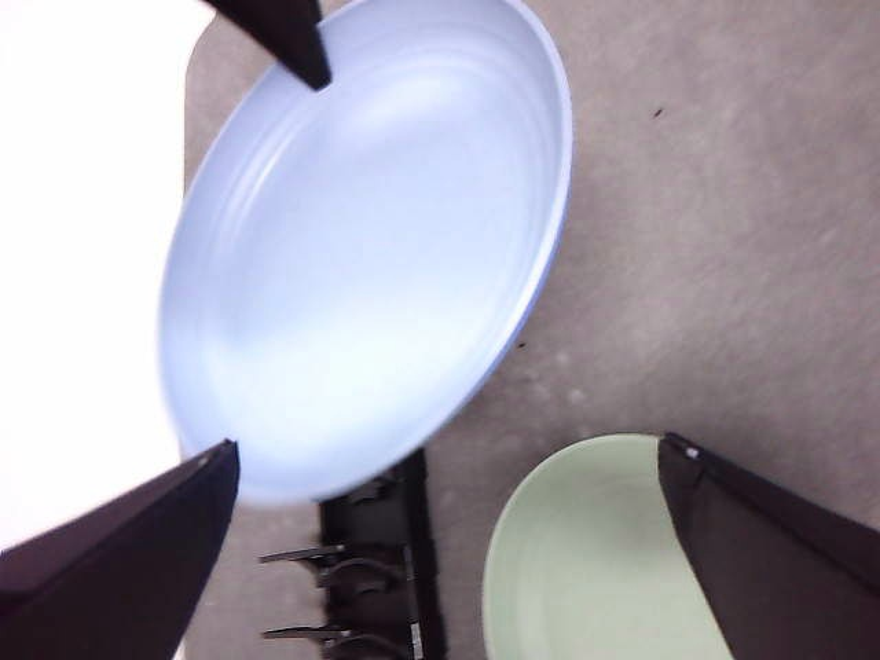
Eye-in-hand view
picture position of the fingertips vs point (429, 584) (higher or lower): higher
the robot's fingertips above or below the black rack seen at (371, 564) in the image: above
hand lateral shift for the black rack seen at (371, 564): left: 5.6 centimetres
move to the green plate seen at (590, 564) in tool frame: right: 8.1 centimetres, then down: 18.1 centimetres, then forward: 17.6 centimetres
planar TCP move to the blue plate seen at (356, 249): left: 4.1 centimetres, then up: 1.0 centimetres
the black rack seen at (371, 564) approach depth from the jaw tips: 24.5 centimetres
